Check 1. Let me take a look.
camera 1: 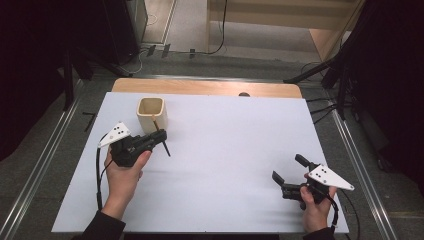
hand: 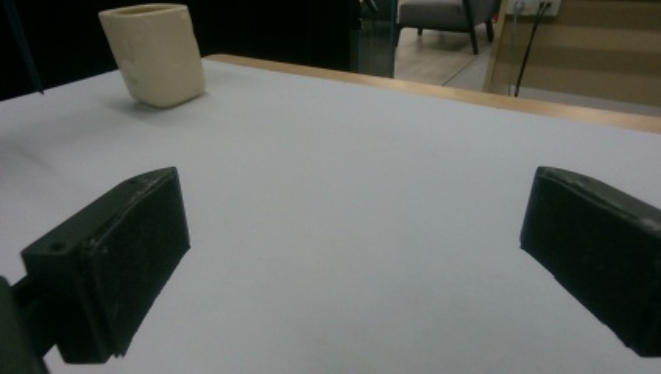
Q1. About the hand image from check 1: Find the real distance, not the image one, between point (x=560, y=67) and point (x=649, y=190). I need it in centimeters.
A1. 134.2 cm

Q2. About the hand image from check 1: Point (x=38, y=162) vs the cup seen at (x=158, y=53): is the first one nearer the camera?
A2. yes

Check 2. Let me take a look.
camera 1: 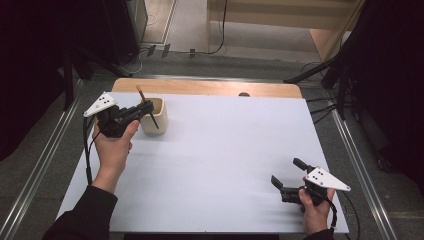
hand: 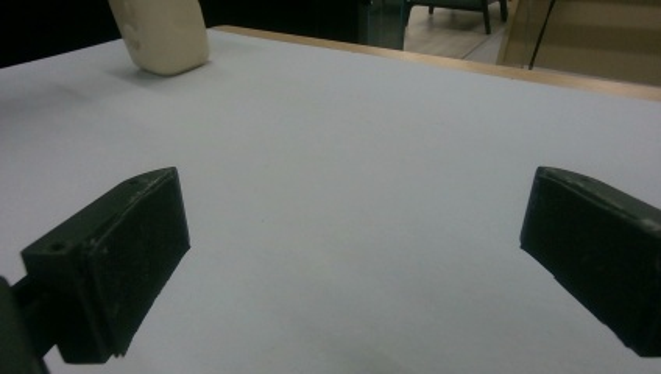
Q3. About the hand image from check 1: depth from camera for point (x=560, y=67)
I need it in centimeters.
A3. 130.8 cm

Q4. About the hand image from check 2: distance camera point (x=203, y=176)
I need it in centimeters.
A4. 24.7 cm

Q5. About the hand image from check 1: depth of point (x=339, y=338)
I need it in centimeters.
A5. 16.6 cm

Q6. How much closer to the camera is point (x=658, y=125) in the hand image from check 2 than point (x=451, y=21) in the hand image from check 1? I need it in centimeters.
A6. 281.0 cm

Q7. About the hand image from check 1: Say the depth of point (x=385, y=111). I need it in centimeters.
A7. 38.8 cm

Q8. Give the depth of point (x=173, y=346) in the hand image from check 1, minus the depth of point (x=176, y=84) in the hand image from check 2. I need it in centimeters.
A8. -22.9 cm

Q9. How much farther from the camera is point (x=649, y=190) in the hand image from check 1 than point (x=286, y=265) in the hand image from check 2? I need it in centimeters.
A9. 6.2 cm

